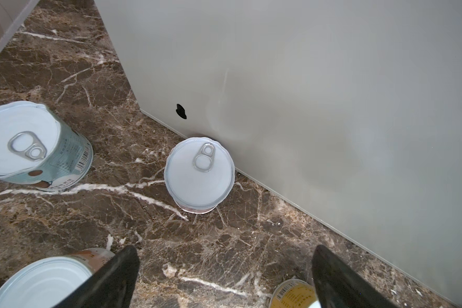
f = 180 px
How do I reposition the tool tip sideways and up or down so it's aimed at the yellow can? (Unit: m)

0.077 meters to the right, 0.120 meters down.

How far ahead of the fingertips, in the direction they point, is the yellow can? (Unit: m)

Approx. 0.042 meters.

